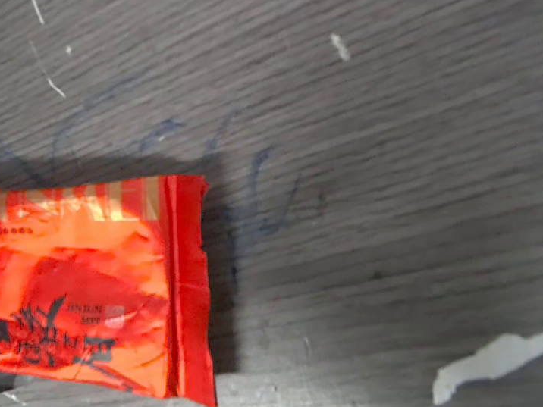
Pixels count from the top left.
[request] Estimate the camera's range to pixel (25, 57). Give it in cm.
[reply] Somewhere near 14.8 cm.
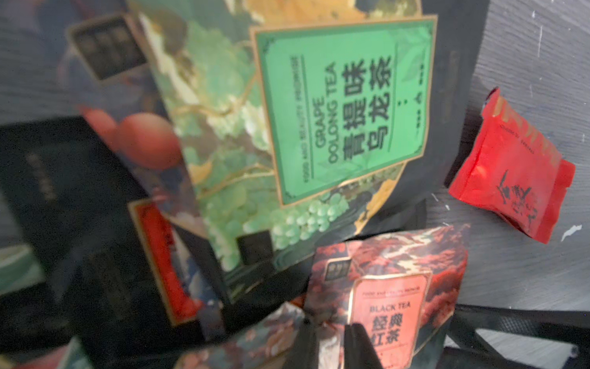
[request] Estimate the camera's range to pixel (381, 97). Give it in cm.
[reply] Somewhere near 7.1 cm.
